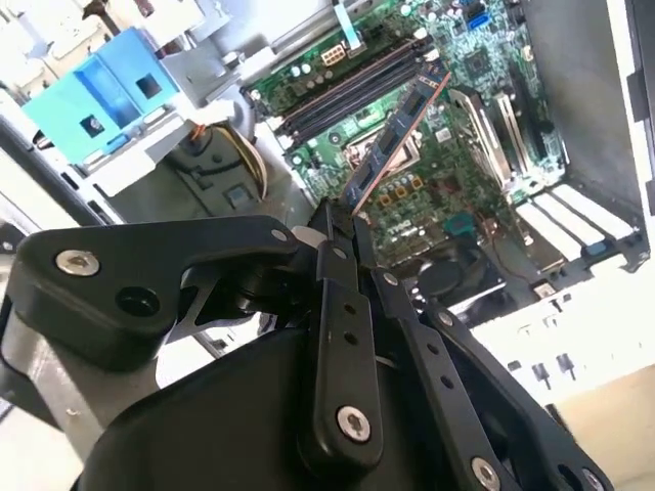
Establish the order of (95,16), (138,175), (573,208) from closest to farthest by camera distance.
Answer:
(95,16)
(138,175)
(573,208)

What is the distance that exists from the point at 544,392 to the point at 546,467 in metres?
0.636

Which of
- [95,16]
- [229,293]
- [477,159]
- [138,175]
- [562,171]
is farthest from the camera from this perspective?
[562,171]

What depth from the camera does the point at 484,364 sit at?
3.90 inches

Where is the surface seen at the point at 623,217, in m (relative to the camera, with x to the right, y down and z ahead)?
(0.260, -0.024, 0.350)

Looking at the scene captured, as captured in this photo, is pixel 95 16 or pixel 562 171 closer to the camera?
pixel 95 16

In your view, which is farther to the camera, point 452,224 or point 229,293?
point 452,224

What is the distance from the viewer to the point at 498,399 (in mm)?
91

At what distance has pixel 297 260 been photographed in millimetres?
112

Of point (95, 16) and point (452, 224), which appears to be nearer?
point (95, 16)

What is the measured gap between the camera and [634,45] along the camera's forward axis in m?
0.227

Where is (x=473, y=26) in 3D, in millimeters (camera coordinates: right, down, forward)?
(127, -190, 348)

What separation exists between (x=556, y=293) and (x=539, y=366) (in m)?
0.323

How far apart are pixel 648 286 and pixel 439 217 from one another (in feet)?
1.036

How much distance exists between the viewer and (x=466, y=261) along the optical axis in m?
0.364

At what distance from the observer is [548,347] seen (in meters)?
0.557

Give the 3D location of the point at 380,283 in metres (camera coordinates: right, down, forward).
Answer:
(0.016, 0.011, 0.117)

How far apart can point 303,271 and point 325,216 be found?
0.040 metres

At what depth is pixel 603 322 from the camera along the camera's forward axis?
0.549 metres

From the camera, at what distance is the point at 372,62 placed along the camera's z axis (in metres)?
0.359

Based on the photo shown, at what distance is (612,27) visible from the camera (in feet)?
0.733

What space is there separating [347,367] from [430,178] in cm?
37.7

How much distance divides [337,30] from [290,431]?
0.366m
